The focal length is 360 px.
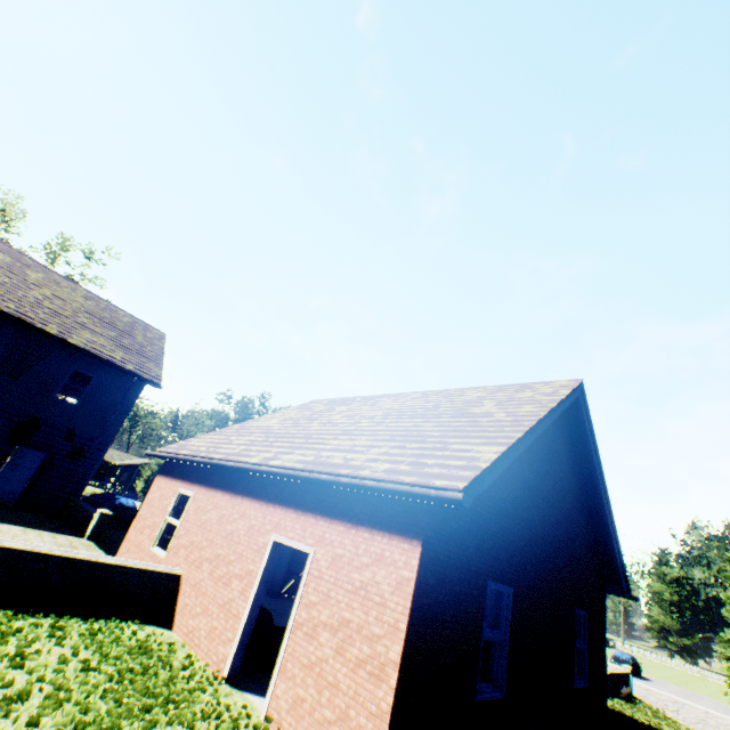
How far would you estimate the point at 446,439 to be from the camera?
22.3 ft

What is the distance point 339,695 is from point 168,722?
201 cm

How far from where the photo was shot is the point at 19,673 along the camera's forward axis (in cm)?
439

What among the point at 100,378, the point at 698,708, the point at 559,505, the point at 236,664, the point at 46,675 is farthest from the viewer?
the point at 698,708

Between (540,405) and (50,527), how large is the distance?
16573 millimetres

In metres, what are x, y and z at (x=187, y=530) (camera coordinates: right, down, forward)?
(-4.31, 4.03, 8.86)

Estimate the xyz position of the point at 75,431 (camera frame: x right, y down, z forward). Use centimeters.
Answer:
(-1339, 309, 1691)

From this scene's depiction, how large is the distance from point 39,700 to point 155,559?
18.1 feet

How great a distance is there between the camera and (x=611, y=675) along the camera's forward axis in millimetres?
17547

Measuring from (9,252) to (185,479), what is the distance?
18691 millimetres

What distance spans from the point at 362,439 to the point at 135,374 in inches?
617

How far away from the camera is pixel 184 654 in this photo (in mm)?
6324

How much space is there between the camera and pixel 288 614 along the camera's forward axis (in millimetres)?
11617

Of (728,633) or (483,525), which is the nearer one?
(483,525)

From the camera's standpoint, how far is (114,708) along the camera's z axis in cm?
413

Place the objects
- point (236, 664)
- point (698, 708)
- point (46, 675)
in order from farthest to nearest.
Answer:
point (698, 708) > point (236, 664) > point (46, 675)

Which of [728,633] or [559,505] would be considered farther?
[728,633]

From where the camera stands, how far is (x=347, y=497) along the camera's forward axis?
6102 mm

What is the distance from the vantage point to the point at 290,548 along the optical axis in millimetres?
14742

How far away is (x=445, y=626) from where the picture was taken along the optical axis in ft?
16.5

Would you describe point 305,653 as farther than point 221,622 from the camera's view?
No

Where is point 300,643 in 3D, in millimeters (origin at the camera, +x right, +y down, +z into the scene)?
(-934, 4041, 5289)

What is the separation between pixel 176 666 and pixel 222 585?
146 cm
